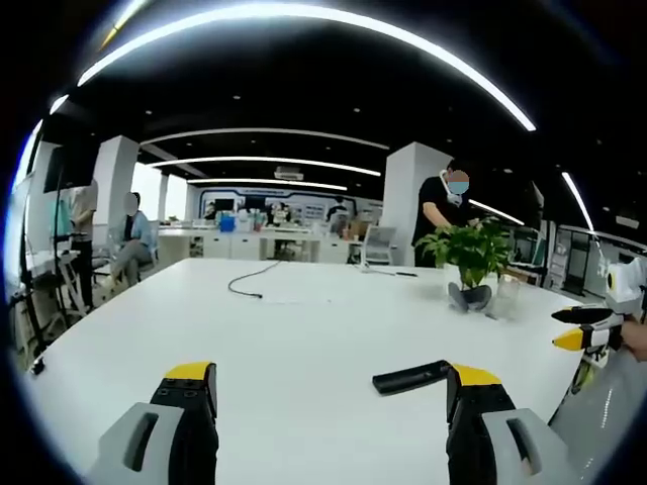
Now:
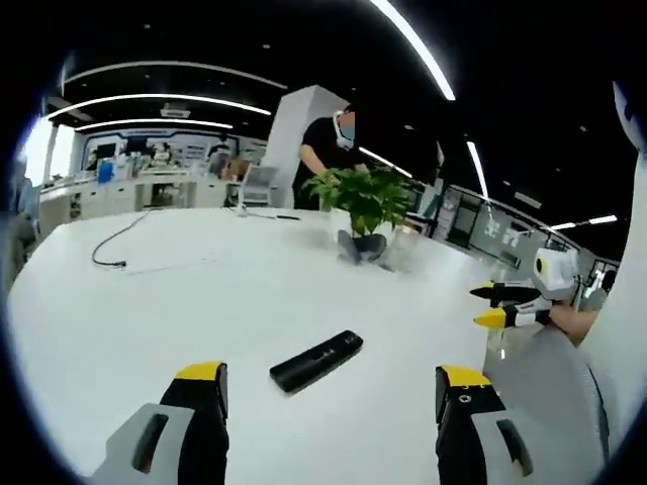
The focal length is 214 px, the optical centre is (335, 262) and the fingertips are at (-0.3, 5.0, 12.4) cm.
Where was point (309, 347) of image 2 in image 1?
[409, 367]
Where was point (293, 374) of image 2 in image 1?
[391, 383]
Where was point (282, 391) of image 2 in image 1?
[379, 394]
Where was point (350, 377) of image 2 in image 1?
[439, 393]
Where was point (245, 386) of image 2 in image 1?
[350, 387]
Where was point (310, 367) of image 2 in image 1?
[406, 381]
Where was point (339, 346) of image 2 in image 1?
[434, 370]
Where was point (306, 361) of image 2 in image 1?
[404, 376]
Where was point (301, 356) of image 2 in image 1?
[400, 372]
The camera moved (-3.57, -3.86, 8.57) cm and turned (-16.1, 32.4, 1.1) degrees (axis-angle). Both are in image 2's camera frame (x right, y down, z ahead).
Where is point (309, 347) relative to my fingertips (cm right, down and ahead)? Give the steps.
Same point in image 1: (409, 367)
Lens distortion: too large to triangulate
Depth by eye ≈ 29.2 cm
Right of the camera ≈ -3.7 cm
Down from the camera ≈ 12.4 cm
From the fingertips = (right, down, depth) - fingertips = (-3.7, 12.4, 29.2) - (-0.3, 5.0, 12.4) = (-3.4, 7.4, 16.8) cm
Is that point where the fingertips would close? no
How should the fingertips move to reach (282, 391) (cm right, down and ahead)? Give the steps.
Same point in image 1: (379, 394)
Lens distortion: noticeable, but triangulation still works here
Corrected for the turn = (379, 394) rotated by (16.1, -32.4, -1.1) degrees = (257, 325)
Parallax in y = 325 - 391 = -66 px
Pixels from centre = 325 - 262 = 63 px
Depth = (focal length * move down - pixels from centre * move ahead) / parallax = (214 * (-3.86) - 63 * 8.57) / (-66) = (-826.04 - 539.91) / (-66) = -1365.95 / (-66) = 20.7 cm
Right of the camera ≈ -6.0 cm
Down from the camera ≈ 14.7 cm
From the fingertips = (right, down, depth) - fingertips = (-6.0, 14.7, 20.7) - (-0.3, 5.0, 12.4) = (-5.7, 9.7, 8.3) cm
Is that point where the fingertips would close? no
